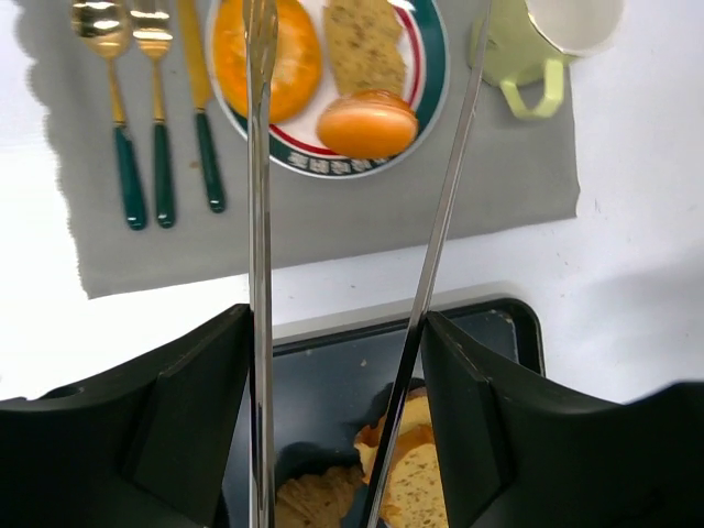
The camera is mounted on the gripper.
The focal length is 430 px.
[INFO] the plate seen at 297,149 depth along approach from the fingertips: 8.9 inches.
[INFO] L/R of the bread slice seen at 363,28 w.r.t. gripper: Right.
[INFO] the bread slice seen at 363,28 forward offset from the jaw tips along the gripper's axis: 10.9 inches.
